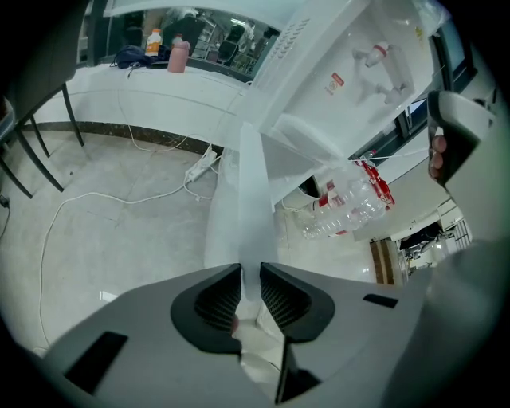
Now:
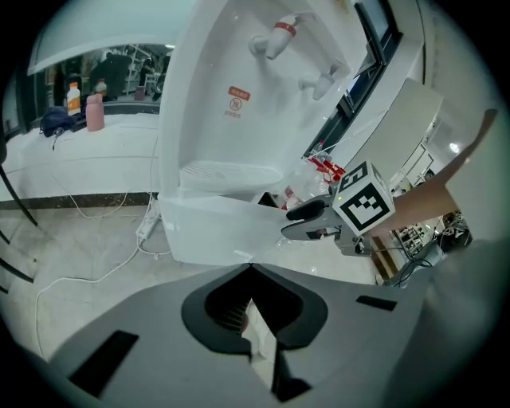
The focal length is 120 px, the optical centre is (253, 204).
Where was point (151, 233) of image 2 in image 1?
[198, 178]
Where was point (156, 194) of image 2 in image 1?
[215, 146]
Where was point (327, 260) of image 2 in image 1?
[341, 266]
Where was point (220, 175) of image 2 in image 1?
[307, 131]
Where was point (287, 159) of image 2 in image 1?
[350, 144]
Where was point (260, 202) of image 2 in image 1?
[302, 185]
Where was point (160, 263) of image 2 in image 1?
[199, 205]
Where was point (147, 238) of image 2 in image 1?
[194, 181]
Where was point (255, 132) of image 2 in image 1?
[337, 111]
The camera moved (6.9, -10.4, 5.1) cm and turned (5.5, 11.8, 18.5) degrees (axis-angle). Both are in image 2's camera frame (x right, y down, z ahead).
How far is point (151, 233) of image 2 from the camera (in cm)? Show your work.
In image 1: (198, 178)
Lens distortion: too large to triangulate
Depth by eye ≈ 44.8 cm
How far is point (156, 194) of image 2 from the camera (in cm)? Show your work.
In image 1: (215, 146)
Lens distortion: too large to triangulate
Depth by eye ≈ 49.5 cm
